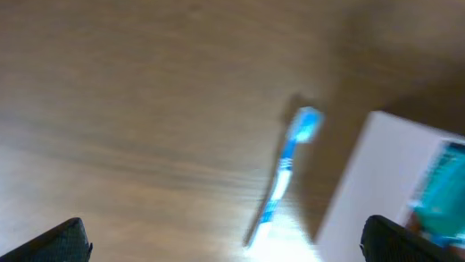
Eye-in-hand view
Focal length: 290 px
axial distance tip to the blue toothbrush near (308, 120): 204 millimeters
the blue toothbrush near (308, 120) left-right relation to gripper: right
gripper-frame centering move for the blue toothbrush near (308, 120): right 83 millimeters, then down 51 millimeters
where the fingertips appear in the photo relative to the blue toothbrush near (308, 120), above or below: below
